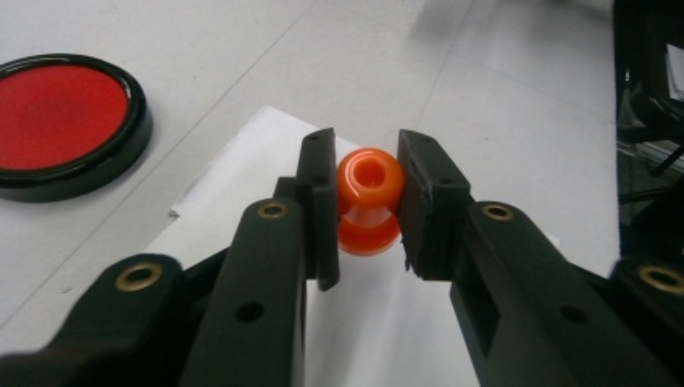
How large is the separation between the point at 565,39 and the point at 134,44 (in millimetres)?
281

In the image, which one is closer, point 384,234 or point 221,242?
point 384,234

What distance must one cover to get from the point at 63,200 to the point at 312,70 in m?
0.128

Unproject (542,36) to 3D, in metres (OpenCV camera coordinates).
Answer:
(0.145, -0.113, 0.249)

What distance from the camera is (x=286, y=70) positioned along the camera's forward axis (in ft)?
0.613

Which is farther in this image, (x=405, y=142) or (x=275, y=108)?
(x=275, y=108)

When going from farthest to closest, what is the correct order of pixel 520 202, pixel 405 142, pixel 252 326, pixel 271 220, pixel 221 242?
pixel 520 202
pixel 221 242
pixel 405 142
pixel 271 220
pixel 252 326

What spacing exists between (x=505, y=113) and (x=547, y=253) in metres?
0.155

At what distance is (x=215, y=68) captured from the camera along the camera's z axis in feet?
0.588

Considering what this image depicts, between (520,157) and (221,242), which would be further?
(520,157)

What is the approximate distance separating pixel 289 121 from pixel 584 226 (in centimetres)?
14.7

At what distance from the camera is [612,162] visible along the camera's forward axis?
0.189 metres

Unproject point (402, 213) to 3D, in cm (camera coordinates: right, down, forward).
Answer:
(1.8, 0.6, 9.9)

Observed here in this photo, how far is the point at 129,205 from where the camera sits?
0.435 ft

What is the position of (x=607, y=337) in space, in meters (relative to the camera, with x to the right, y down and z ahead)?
(0.037, 0.020, 0.047)

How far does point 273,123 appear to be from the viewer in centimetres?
16.6

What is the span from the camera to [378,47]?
210 mm

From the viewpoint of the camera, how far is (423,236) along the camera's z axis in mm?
82

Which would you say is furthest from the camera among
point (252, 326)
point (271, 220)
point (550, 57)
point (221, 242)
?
point (550, 57)

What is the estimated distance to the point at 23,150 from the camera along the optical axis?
12.6cm

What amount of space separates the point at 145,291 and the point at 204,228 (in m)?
0.081

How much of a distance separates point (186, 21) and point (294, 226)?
7.10 inches

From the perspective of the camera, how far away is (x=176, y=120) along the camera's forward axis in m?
0.158
